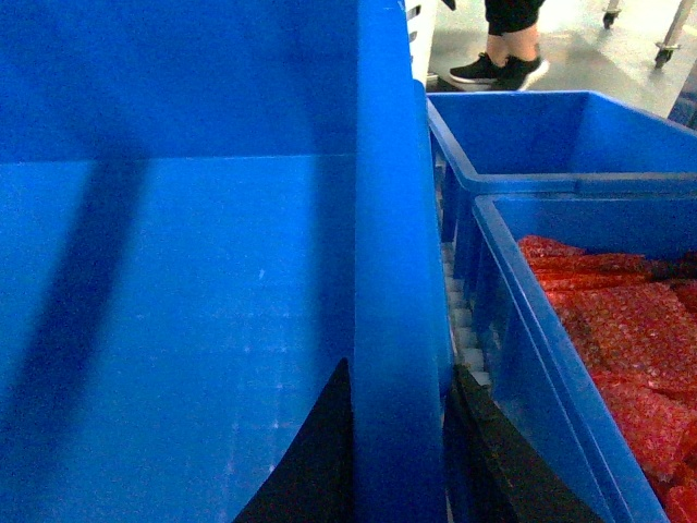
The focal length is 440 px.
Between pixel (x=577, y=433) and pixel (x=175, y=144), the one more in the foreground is pixel (x=577, y=433).
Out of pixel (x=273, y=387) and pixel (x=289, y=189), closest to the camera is pixel (x=273, y=387).
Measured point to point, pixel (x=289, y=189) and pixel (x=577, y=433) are 23 centimetres apart.
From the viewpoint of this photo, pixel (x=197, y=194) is 30 centimetres away.
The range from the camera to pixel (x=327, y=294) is 26 centimetres.
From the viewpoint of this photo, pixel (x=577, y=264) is 45 centimetres away.
